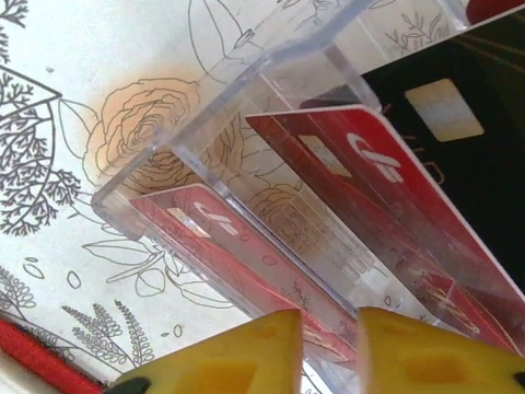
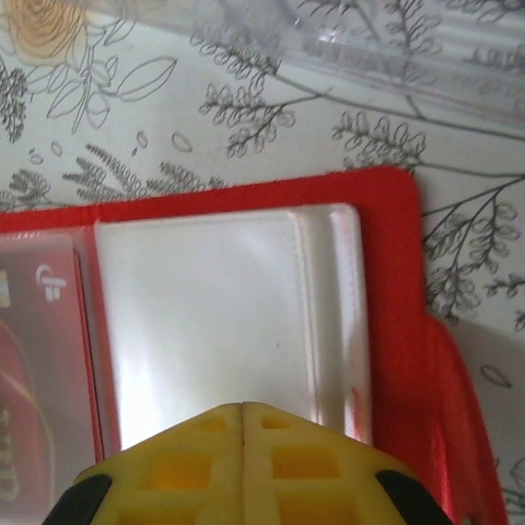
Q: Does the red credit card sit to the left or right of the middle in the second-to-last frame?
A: right
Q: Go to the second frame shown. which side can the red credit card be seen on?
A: left
